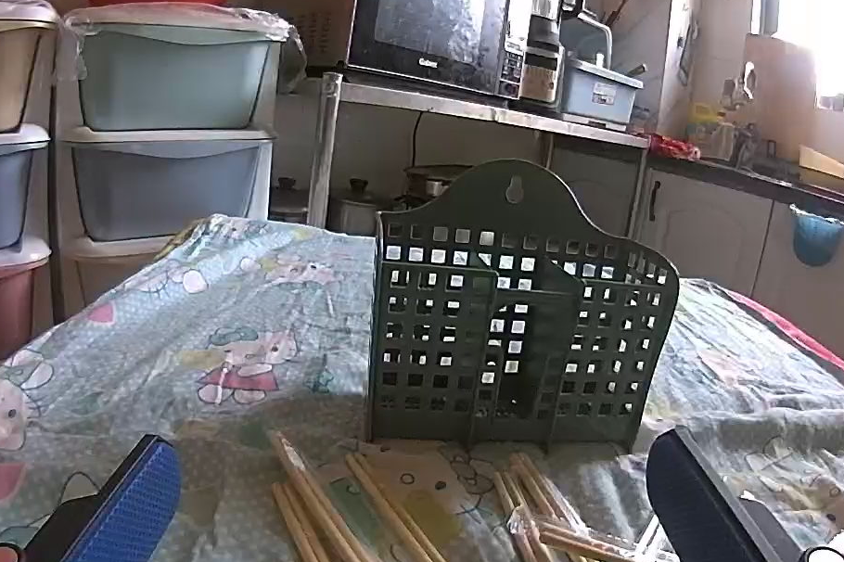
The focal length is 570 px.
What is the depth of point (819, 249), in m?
1.221
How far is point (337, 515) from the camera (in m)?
0.244
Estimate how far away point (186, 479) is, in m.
0.258
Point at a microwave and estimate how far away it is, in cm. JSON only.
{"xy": [377, 1], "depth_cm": 87.0}
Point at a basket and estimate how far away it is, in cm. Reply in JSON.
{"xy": [521, 323], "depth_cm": 31.6}
